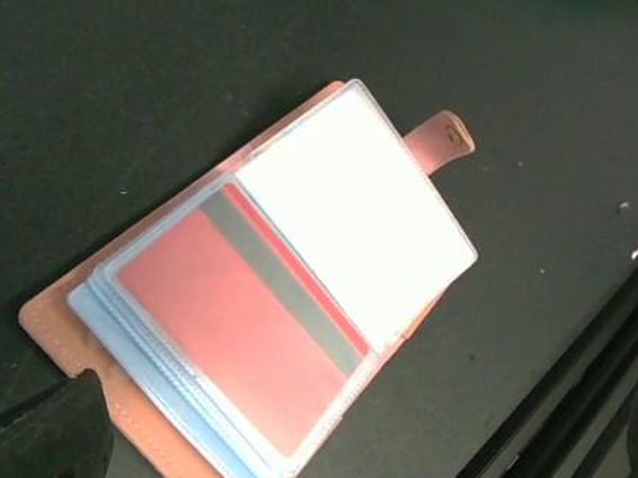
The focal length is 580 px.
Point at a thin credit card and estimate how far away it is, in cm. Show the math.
Position in the image: (220, 282)
Edge pixels: (171, 227), (331, 403)
Span in the image = sqrt((331 - 171)^2 + (403 - 227)^2) = 238 px
Real span: about 8.5 cm
Distance = focal length * real span / span in the image = 580 * 8.5 / 238 = 20.7 cm
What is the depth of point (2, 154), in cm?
18.1
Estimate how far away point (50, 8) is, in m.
0.20
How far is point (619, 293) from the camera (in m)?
0.35
